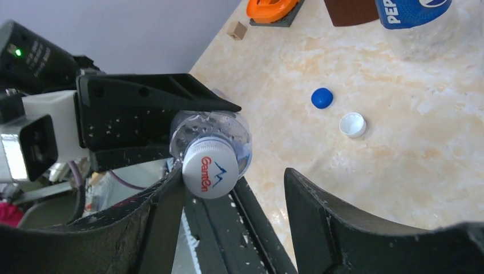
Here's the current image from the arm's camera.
The real-world width of the blue cap located at (x=322, y=99) is close to 0.030 m.
The distance from the camera to the loose white cap located at (x=351, y=125) comes out to 0.325 m.
Of the printed white cap located at (x=210, y=169) and the blue cap located at (x=322, y=99), the more remote from the camera is the blue cap.
To fit around the loose white cap located at (x=351, y=125), the fingers should spread 0.033 m.
